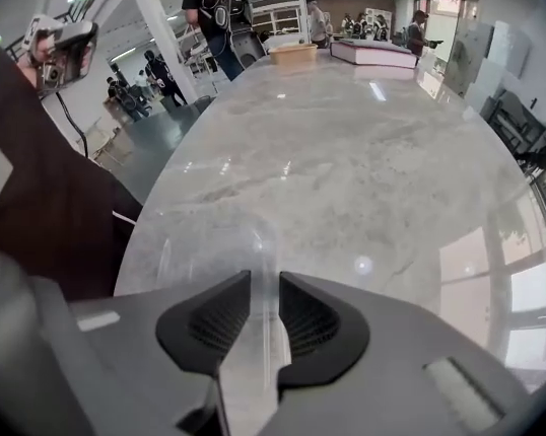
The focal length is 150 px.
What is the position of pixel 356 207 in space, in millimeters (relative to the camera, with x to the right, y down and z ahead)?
(76, -8, 129)

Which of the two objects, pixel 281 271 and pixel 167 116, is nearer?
pixel 281 271

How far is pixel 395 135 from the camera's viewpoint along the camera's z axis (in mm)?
155

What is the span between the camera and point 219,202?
158mm

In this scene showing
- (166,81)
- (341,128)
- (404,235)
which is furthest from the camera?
(166,81)

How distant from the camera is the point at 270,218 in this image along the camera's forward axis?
14.1 centimetres

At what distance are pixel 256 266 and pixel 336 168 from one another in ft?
0.410

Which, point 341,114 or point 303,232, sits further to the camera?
point 341,114

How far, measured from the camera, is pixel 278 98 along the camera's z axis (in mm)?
234

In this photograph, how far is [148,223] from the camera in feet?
0.536

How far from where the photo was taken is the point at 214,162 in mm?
185

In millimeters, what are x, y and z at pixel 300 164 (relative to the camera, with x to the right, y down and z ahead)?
(31, -58, 159)

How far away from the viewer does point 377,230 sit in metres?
0.118

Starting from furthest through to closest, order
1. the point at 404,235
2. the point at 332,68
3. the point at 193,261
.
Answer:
1. the point at 332,68
2. the point at 193,261
3. the point at 404,235

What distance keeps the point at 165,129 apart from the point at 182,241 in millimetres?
2645

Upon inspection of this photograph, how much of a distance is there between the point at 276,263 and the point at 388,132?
216 millimetres

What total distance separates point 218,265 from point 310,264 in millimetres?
80

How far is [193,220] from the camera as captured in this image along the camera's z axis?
0.507 ft

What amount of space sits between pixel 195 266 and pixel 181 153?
0.185m

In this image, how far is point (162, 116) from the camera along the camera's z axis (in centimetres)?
213.3

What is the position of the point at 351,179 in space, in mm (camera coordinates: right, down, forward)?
(79, -37, 141)

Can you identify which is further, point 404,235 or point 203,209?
point 203,209

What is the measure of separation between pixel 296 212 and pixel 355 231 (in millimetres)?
54
